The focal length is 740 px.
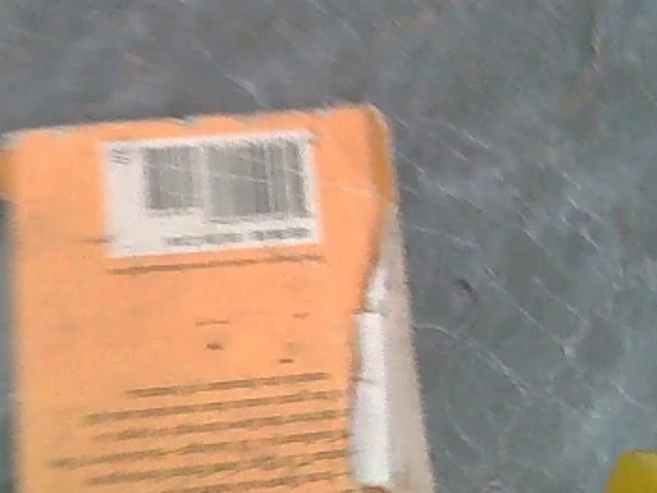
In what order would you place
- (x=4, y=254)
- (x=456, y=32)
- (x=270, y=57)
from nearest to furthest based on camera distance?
1. (x=4, y=254)
2. (x=270, y=57)
3. (x=456, y=32)

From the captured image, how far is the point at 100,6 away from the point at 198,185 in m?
0.07

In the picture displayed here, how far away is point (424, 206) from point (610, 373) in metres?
0.08

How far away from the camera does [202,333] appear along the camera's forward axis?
0.616 ft

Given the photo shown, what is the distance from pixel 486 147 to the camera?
0.25 meters

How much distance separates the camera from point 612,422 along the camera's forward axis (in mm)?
244

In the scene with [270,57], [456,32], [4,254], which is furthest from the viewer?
[456,32]

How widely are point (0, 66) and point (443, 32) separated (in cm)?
14.6

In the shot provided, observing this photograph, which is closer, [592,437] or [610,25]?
[592,437]

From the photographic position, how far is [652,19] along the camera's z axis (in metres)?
0.28

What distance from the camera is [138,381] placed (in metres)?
0.18

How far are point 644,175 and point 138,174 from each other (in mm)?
176

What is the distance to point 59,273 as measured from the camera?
0.18m

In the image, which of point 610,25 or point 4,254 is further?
point 610,25

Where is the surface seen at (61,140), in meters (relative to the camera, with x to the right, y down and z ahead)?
(-0.071, -0.028, 0.189)

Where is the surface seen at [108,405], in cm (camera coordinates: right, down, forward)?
(-5.5, 4.0, 18.0)

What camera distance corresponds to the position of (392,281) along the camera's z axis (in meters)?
0.20

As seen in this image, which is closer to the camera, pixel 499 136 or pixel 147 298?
pixel 147 298

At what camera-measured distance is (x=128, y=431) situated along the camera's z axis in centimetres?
18.0

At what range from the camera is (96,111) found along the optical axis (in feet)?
0.70

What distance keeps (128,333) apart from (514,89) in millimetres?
157

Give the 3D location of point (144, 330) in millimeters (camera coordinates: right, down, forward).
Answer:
(-47, 21, 185)

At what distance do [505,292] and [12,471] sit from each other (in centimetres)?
15.6
